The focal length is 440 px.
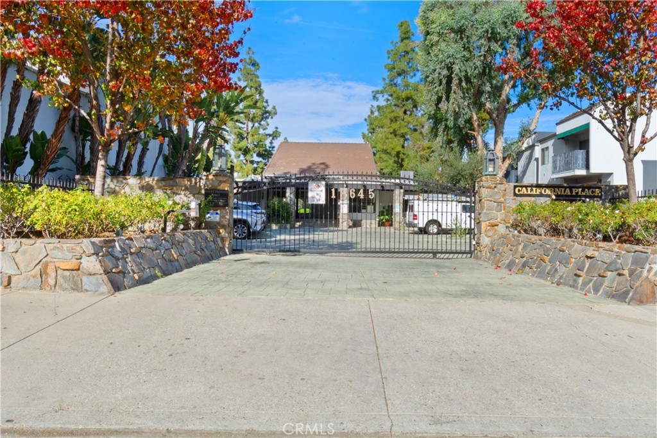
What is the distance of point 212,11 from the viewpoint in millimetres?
8781

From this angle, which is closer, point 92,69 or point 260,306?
point 260,306

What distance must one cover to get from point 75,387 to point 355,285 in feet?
15.2

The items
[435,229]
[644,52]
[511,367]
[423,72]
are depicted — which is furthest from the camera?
[423,72]

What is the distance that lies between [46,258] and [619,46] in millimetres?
11649

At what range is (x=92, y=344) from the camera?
169 inches

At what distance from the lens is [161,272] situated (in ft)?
25.7

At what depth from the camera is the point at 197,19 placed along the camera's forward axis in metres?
8.77

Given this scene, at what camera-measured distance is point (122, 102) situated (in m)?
9.37

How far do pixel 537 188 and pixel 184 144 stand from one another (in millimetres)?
13042

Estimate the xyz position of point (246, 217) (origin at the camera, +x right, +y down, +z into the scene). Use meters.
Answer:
(-3.20, -0.08, 17.12)

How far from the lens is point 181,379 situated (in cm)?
360

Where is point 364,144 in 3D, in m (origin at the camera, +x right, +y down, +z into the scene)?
(2.74, -5.63, 33.12)

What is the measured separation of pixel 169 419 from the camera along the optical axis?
3.06m

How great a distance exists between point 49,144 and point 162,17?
5.93 m

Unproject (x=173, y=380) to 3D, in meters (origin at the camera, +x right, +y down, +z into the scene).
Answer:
(-1.27, 1.33, 3.59)

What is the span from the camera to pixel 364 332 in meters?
4.77

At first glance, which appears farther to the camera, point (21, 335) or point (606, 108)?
point (606, 108)

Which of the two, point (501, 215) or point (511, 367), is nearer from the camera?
point (511, 367)

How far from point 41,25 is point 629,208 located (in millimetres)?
11277

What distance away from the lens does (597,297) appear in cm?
675

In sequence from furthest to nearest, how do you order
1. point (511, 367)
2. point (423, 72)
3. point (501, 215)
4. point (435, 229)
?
point (423, 72), point (435, 229), point (501, 215), point (511, 367)

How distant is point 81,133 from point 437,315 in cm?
1374
